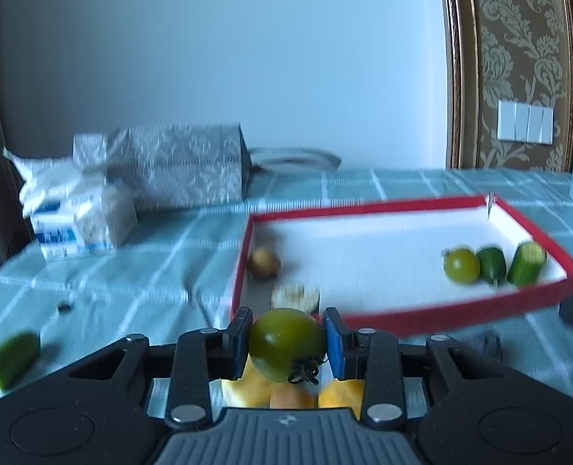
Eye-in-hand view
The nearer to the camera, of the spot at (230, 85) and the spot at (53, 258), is the spot at (53, 258).
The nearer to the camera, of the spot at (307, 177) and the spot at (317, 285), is the spot at (317, 285).
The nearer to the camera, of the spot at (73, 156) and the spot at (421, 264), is the spot at (421, 264).
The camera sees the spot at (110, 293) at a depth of 307 millimeters.
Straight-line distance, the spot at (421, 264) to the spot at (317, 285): 109 millimeters.
